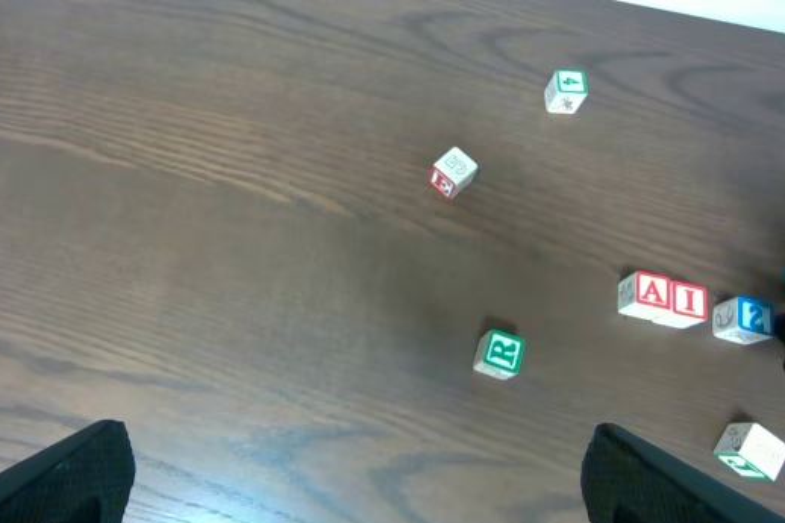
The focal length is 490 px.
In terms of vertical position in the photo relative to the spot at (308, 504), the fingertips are further up.
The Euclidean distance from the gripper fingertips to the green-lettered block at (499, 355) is 32 cm.
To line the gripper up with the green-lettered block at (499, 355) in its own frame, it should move 12 cm to the right and 16 cm down.
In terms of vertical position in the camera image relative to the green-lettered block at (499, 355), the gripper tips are further down.
